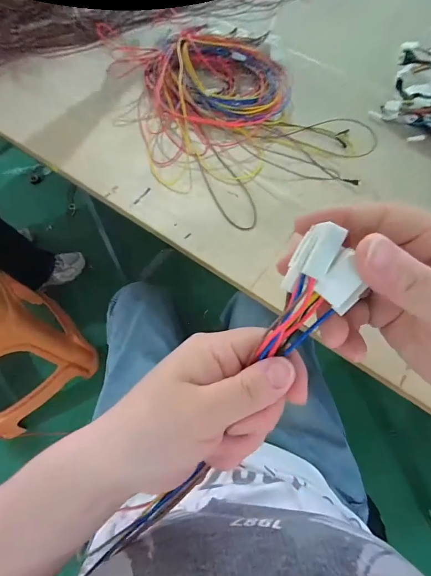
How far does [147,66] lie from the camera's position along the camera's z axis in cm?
58.4

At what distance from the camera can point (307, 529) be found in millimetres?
204

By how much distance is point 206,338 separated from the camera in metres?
0.170

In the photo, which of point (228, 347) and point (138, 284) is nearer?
point (228, 347)

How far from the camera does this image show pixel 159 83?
533mm

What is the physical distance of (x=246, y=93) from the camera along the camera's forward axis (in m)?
0.577

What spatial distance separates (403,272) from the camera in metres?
0.133

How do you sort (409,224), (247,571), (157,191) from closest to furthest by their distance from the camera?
(409,224), (247,571), (157,191)

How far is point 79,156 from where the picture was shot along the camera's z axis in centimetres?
50.0

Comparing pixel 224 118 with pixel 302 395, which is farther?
pixel 224 118

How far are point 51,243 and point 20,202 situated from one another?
0.242m

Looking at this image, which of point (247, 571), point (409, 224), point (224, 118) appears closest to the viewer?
point (409, 224)

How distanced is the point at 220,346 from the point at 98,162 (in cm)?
44.3

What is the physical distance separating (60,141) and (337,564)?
1.992 feet

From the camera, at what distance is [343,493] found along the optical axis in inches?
15.66

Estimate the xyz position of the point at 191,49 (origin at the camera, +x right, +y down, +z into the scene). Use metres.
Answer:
(-0.043, -0.428, 0.565)

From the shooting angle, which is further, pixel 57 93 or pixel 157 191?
pixel 57 93

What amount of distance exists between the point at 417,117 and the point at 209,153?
36.0 cm

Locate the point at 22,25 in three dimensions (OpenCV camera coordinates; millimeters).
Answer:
(-387, -524, 631)

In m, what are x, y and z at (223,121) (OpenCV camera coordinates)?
(0.013, -0.274, 0.522)

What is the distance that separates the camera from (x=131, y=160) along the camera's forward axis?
1.645ft

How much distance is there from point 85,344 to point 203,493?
768 mm

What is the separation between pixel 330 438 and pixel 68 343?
729 millimetres
